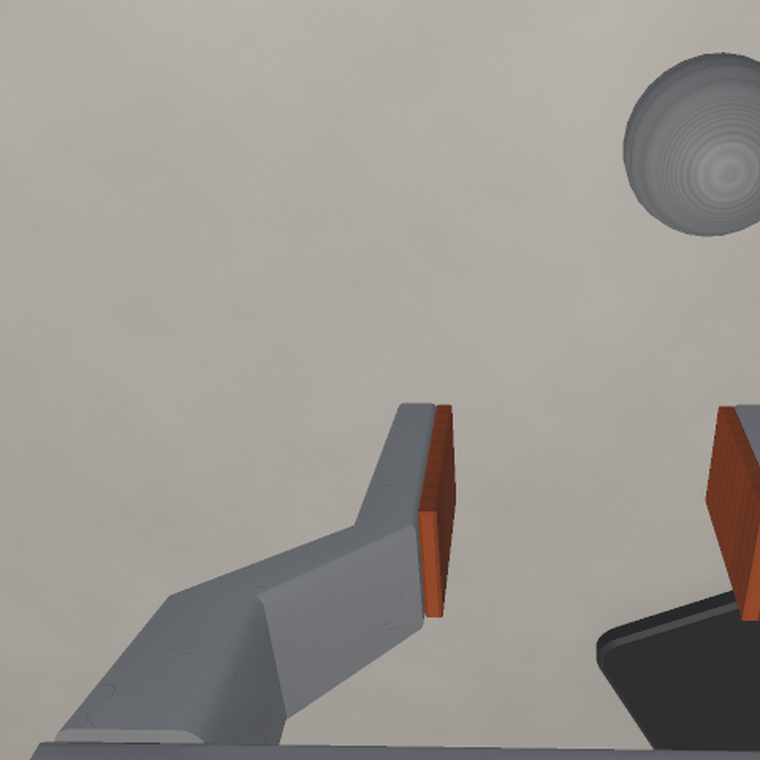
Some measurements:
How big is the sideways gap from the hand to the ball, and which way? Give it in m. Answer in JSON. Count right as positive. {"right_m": 0.027}
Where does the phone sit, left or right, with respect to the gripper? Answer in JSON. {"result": "right"}
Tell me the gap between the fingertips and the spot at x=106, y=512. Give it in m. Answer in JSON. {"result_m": 0.191}
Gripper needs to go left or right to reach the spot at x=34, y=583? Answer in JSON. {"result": "left"}
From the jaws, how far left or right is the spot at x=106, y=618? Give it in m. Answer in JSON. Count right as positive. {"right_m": -0.154}
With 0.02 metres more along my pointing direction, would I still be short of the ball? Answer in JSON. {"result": true}
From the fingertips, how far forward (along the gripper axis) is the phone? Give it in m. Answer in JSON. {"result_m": 0.082}
